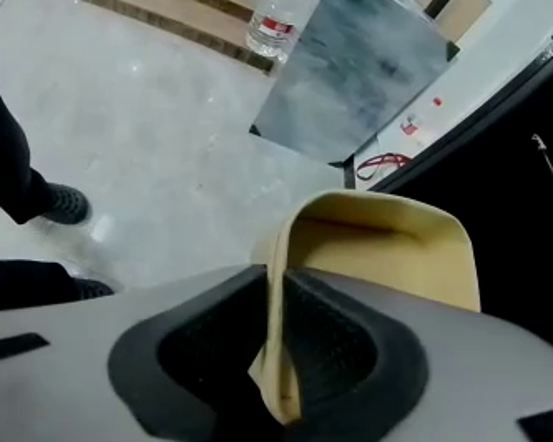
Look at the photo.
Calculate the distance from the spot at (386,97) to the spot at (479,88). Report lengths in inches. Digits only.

14.7

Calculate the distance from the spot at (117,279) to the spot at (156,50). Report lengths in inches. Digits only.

45.4

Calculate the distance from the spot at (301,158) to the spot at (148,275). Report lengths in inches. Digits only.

33.0

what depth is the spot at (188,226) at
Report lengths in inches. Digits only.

35.5

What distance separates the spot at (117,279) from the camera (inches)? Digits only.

29.8

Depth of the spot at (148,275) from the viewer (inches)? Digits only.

31.6

